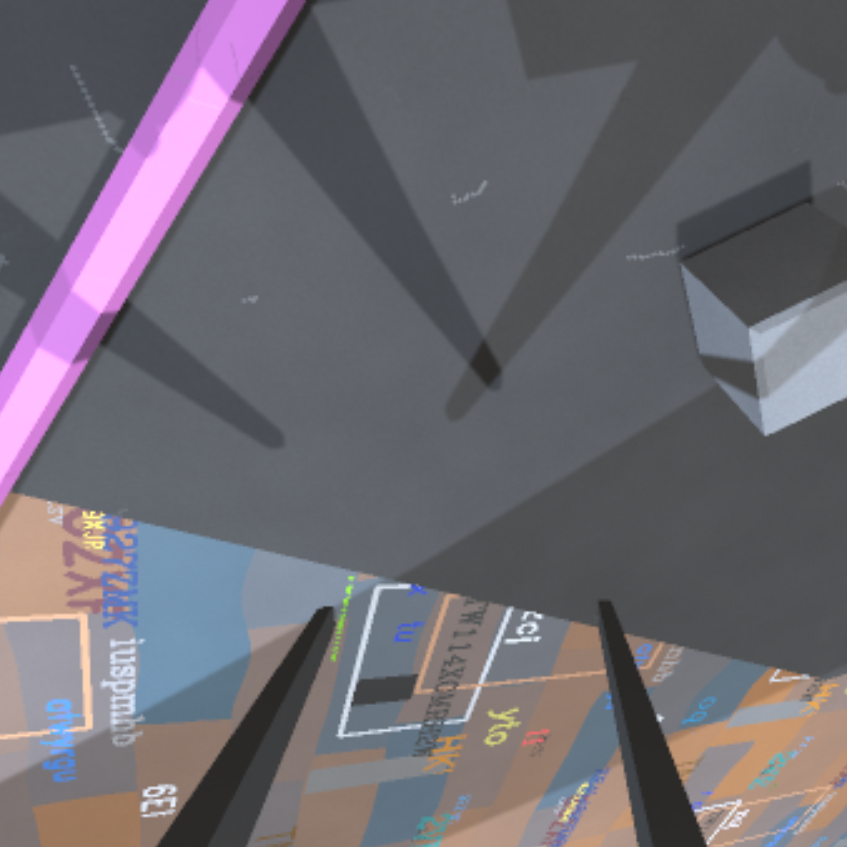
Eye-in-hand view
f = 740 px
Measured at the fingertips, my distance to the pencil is 3.0 inches.
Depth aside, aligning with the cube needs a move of 2.2 inches to the right and 1.9 inches up.
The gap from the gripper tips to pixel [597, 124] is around 3.3 inches.
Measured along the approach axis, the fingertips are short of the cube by 0.6 inches.
